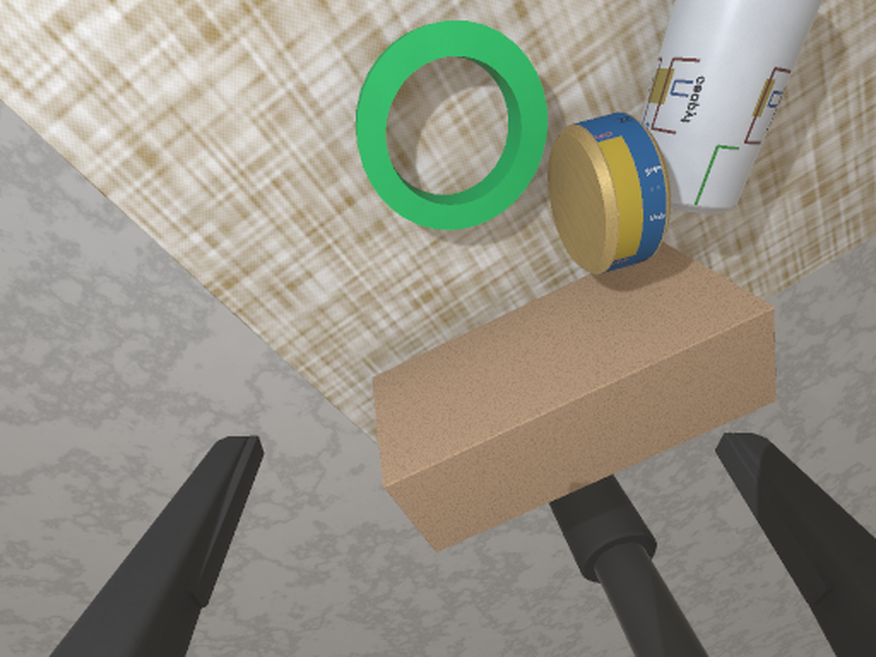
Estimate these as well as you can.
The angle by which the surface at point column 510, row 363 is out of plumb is 0°.
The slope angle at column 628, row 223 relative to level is 1°.
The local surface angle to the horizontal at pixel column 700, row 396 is 0°.
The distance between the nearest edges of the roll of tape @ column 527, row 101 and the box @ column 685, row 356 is 8.2cm.
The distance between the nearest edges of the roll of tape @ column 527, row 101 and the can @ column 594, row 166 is 0.6cm.
